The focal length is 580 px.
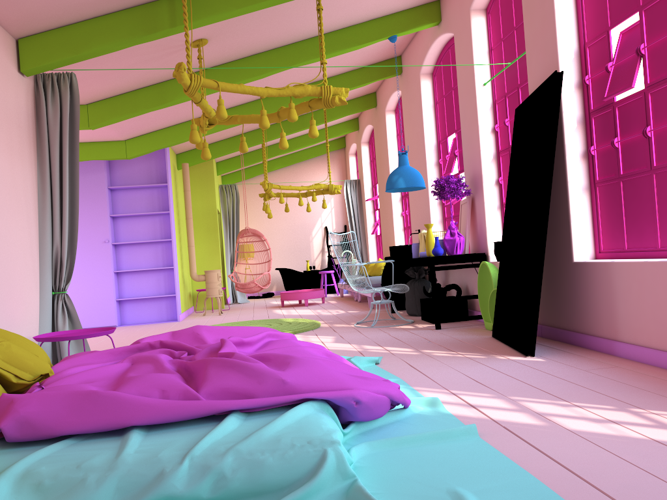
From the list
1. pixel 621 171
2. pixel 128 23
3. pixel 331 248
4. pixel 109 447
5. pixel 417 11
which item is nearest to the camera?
pixel 109 447

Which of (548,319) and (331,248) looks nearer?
(548,319)

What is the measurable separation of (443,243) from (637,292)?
2.95 meters

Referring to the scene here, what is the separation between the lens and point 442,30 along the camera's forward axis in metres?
7.49

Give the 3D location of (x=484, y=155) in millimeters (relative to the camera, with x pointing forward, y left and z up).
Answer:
(6572, -1723, 1154)

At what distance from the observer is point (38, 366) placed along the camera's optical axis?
3000 mm

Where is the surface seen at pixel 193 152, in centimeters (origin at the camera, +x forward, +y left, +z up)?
(1102, 267, 200)

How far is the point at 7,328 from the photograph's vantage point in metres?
4.33

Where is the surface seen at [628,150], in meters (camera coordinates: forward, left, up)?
(4.33, -2.21, 0.80)

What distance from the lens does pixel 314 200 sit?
1091 centimetres

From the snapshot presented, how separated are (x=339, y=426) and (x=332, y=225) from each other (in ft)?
42.7

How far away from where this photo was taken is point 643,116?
13.6 feet

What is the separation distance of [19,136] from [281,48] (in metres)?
3.49

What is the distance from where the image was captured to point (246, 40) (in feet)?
21.7

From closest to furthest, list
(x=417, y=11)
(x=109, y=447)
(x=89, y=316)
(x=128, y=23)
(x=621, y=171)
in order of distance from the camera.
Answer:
(x=109, y=447), (x=621, y=171), (x=128, y=23), (x=417, y=11), (x=89, y=316)

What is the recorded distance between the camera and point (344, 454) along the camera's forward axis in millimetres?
2242

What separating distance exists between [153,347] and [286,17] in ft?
14.4

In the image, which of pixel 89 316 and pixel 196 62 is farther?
pixel 89 316

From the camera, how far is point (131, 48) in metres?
5.83

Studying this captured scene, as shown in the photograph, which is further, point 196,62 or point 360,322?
point 360,322

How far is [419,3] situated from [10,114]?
5.05 meters

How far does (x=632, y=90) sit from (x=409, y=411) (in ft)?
31.0

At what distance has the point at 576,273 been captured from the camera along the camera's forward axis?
476cm
